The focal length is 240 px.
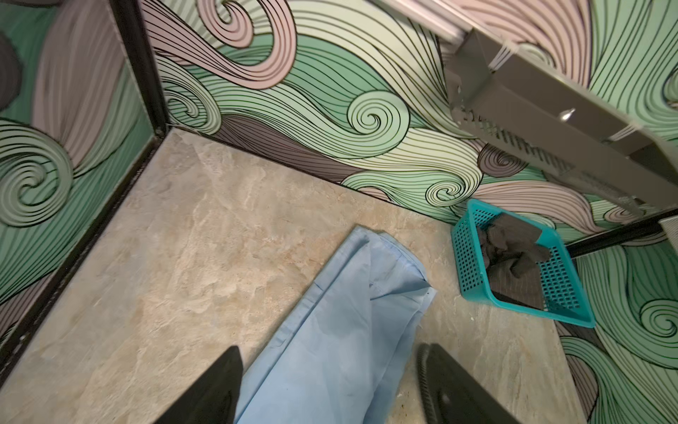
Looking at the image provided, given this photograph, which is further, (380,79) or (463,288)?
(463,288)

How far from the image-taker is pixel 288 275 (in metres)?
0.49

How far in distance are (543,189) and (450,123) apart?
33.7cm

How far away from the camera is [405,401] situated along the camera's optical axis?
461 millimetres

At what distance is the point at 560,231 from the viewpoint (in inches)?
29.00

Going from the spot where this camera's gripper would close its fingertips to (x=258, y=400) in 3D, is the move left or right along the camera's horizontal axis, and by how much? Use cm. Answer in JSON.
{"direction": "left", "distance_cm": 12.0}

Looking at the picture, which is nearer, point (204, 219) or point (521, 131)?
point (521, 131)

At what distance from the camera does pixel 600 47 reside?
1.166 ft

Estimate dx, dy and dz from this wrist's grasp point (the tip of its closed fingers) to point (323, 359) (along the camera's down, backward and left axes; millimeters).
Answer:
(192, -341, 18)

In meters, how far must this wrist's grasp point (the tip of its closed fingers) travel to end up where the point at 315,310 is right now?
0.39

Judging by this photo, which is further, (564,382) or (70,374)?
(564,382)

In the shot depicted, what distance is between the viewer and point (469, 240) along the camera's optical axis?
607 mm

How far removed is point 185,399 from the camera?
6.5 centimetres

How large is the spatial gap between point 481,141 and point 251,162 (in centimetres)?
52.6

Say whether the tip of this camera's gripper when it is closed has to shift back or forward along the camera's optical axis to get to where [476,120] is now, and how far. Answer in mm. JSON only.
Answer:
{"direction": "forward", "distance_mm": 226}

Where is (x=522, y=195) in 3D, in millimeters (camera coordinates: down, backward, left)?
(-56, -635, -504)

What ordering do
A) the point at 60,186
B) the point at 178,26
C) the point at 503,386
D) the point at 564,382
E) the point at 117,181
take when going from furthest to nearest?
the point at 564,382 → the point at 503,386 → the point at 117,181 → the point at 178,26 → the point at 60,186

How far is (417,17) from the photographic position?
0.34 metres

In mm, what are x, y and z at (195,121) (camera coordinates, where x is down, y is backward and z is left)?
(-211, -561, 328)

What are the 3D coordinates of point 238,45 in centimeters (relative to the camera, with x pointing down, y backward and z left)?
(-28.5, -42.0, 16.9)

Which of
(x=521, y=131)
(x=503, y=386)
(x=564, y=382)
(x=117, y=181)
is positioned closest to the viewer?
(x=521, y=131)

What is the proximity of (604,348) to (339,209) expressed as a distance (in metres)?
0.81

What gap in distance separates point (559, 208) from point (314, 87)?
72.2cm

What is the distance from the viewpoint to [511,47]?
1.078 feet

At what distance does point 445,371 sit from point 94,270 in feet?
1.70

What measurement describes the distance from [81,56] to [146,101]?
0.15 metres

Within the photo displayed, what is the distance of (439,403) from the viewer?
0.08 m
